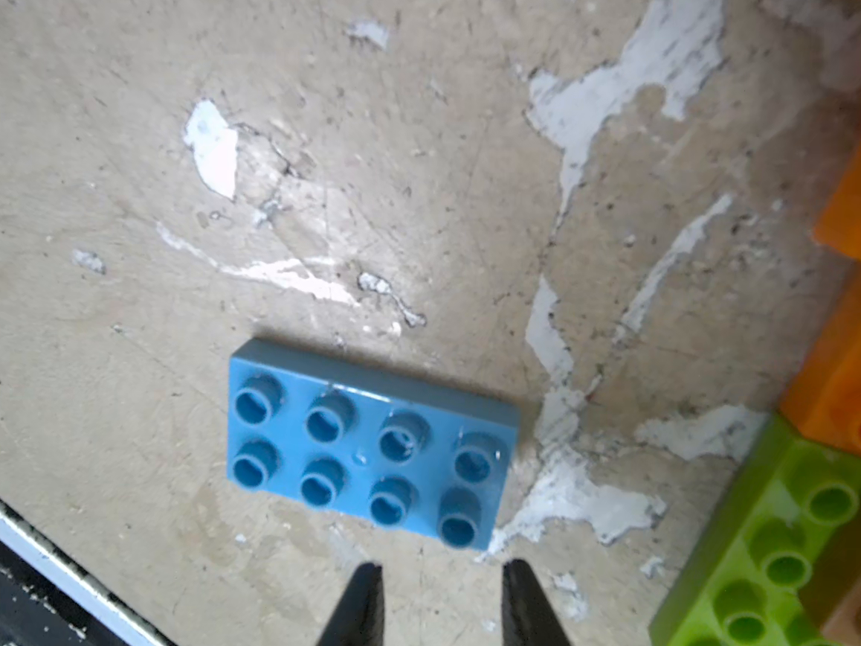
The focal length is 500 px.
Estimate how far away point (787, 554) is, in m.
0.098
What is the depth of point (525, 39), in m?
0.089
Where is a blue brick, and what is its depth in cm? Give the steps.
Location: (374, 444)
Edges: (229, 407), (504, 481)
Size in the image = √((504 - 229)² + (481 - 407)²) = 285 px
Physical size ≈ 6.0 cm
Depth = focal length · physical size / size in the image = 500 · 6.0 / 285 = 10.5 cm
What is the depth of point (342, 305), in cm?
11.1
